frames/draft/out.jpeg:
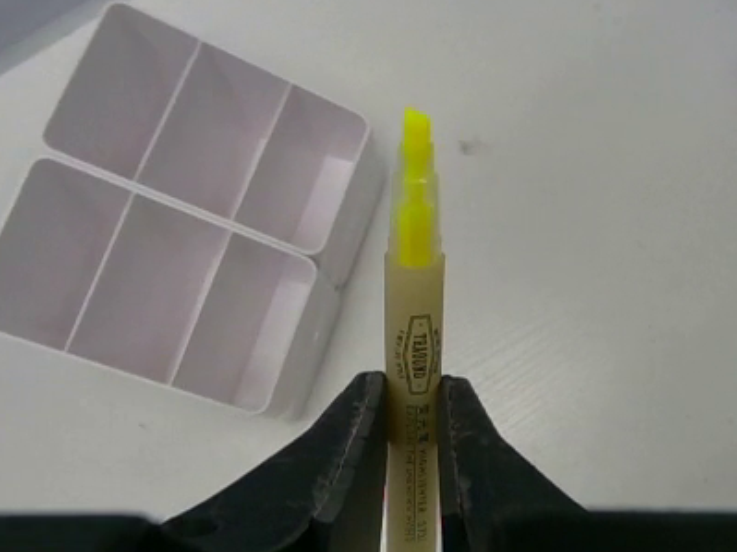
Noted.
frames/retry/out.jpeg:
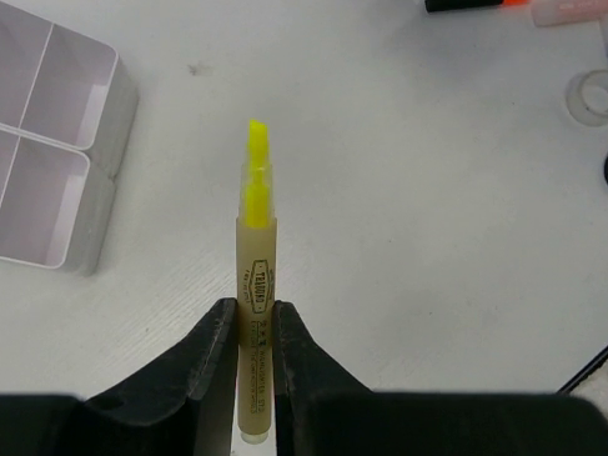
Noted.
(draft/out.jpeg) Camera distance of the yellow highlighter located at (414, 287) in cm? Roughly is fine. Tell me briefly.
13 cm, roughly.
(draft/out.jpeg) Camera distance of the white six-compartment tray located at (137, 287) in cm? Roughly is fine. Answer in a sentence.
It's about 43 cm away.
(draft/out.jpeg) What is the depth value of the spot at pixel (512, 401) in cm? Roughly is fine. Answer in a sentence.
That's 45 cm.
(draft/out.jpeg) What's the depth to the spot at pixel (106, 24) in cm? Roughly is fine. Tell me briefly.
42 cm from the camera.
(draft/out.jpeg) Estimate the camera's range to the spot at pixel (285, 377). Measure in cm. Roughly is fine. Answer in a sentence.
I'd estimate 42 cm.
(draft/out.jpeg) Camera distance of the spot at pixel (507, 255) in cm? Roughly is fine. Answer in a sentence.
The spot at pixel (507, 255) sits about 47 cm away.
